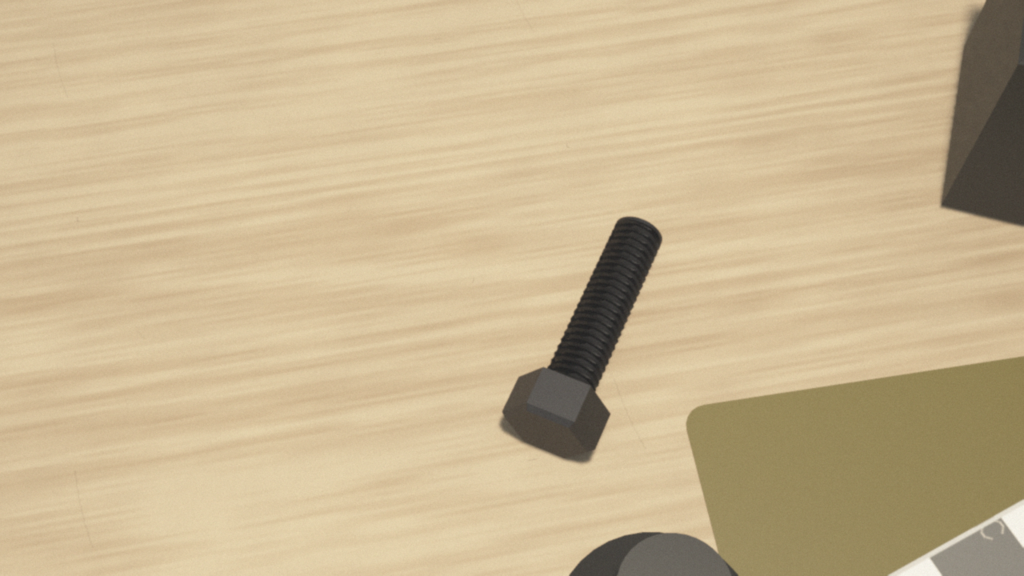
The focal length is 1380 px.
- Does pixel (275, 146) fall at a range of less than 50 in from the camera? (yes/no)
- yes
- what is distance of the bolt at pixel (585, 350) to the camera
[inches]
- roughly 20 in
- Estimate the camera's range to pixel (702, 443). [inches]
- roughly 20 in
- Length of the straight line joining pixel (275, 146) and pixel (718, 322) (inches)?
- roughly 8 in
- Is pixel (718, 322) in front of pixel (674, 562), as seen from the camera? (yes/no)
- no
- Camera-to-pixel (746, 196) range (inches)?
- roughly 22 in
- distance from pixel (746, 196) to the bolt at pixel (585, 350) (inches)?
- roughly 4 in
